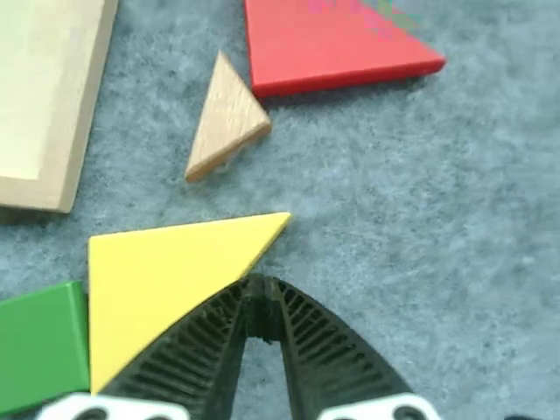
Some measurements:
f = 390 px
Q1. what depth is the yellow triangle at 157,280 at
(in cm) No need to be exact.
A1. I'd say 13 centimetres.

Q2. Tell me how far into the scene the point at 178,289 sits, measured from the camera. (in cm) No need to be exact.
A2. Close to 13 centimetres.

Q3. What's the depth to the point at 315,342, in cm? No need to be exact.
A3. It's 10 centimetres away.

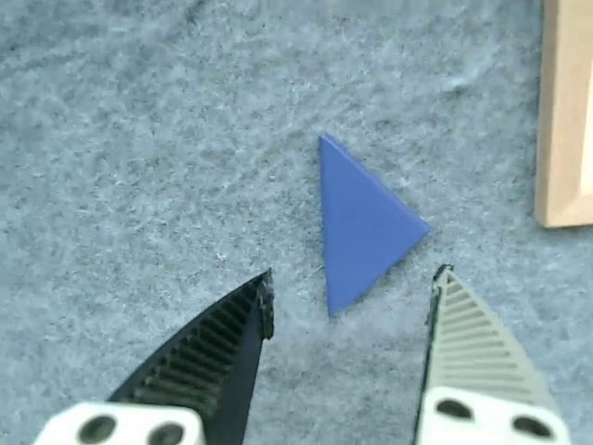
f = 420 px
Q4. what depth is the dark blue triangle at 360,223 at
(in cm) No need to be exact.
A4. I'd say 14 centimetres.

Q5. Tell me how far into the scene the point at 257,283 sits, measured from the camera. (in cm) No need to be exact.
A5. Close to 12 centimetres.

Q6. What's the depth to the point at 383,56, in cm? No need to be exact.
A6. It's 13 centimetres away.

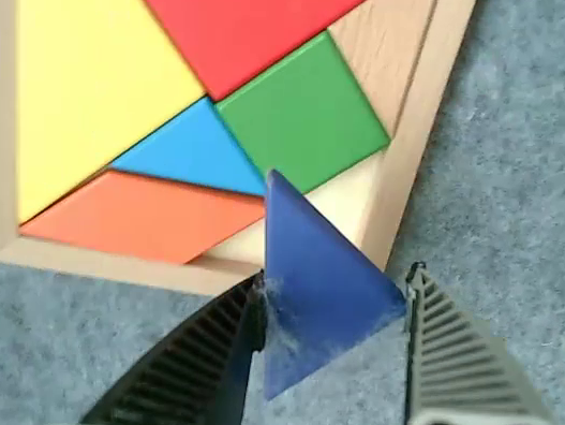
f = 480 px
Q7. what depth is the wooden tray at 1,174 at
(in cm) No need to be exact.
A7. I'd say 14 centimetres.

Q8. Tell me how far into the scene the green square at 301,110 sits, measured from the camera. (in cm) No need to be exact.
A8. Close to 13 centimetres.

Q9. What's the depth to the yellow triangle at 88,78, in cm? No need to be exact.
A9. It's 13 centimetres away.

